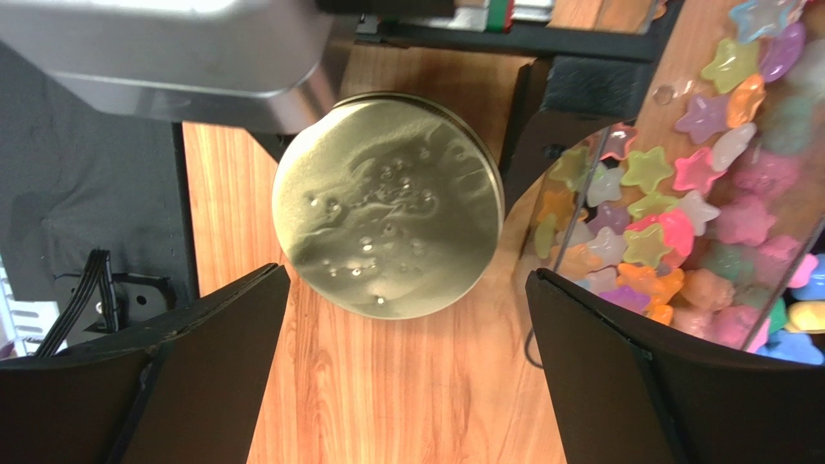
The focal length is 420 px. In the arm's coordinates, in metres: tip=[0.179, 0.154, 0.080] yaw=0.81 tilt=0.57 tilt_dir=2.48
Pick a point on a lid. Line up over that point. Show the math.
Lid: pixel (387, 203)
Spot straight below the gripper: (405, 276)
Offset right in the image: about -0.006 m
Offset up in the image: about 0.028 m
Image right, in the arm's axes = (cos(yaw), sin(yaw)) = (cos(0.81), sin(0.81)) = (0.689, 0.724)
Image up, in the arm's axes = (-sin(yaw), cos(yaw)) = (-0.724, 0.689)
Move = offset right * image right + offset up * image up = -0.006 * (0.689, 0.724) + 0.028 * (-0.724, 0.689) = (-0.024, 0.015) m
Target = tip + move = (0.179, 0.154) + (-0.024, 0.015) = (0.155, 0.169) m
Distance to move = sqrt((-0.024)^2 + 0.015^2) = 0.028 m
Lined up to begin with (within 0.02 m)? 0.028 >= 0.02, so no
